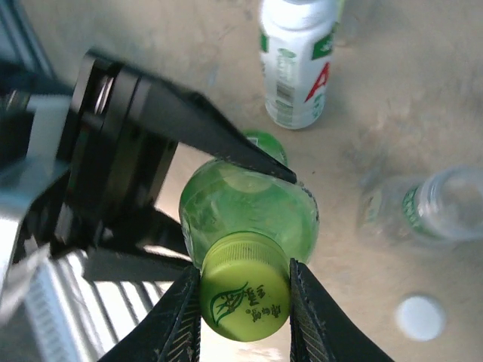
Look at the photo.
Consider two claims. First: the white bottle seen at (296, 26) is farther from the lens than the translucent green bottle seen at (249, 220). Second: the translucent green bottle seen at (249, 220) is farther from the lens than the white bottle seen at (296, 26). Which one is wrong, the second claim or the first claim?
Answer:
the second claim
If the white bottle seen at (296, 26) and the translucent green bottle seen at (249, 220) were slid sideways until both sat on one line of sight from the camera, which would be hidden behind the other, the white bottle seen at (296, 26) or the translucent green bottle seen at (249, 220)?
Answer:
the white bottle
